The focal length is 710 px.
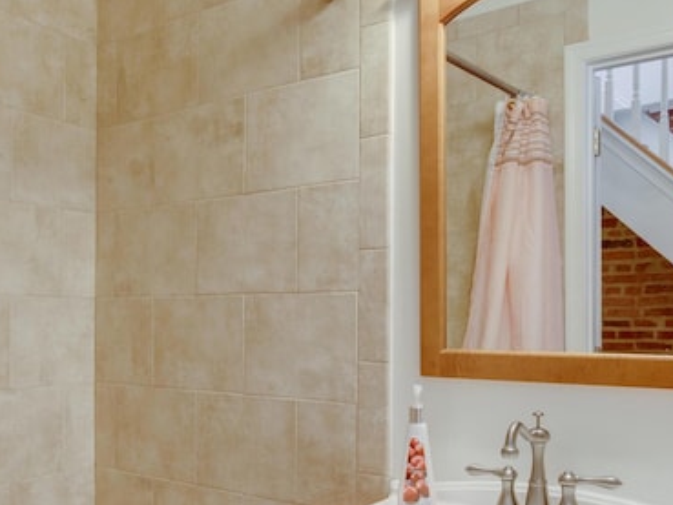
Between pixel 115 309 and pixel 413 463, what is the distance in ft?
3.39

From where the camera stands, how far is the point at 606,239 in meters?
1.25

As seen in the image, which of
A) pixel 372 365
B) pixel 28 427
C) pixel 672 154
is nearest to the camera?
pixel 672 154

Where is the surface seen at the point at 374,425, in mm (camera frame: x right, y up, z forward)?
(79, -360, 1460)

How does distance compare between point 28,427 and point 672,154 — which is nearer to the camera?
point 672,154

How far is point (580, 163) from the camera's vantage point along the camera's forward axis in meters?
1.30

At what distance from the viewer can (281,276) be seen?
1.63m

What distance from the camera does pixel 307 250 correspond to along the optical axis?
1.60m

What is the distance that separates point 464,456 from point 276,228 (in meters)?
0.66

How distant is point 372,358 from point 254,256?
40 centimetres

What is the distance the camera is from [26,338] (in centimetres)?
183

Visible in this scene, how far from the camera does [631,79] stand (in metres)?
1.26

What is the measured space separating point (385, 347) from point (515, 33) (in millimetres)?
648

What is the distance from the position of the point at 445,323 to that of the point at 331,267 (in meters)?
0.30

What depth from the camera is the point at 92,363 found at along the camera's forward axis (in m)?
1.99

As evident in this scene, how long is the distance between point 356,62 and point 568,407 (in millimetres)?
826

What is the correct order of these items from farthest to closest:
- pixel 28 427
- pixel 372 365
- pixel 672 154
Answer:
pixel 28 427
pixel 372 365
pixel 672 154

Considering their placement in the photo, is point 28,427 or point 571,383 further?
point 28,427

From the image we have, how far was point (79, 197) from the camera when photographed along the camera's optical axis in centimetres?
200

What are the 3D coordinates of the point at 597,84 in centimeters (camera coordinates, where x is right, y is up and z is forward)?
(45, 29, 129)

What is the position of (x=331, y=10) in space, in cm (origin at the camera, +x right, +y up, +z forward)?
(-1, 52, 161)

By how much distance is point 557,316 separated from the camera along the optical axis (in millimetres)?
1282

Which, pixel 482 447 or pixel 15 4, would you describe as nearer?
pixel 482 447
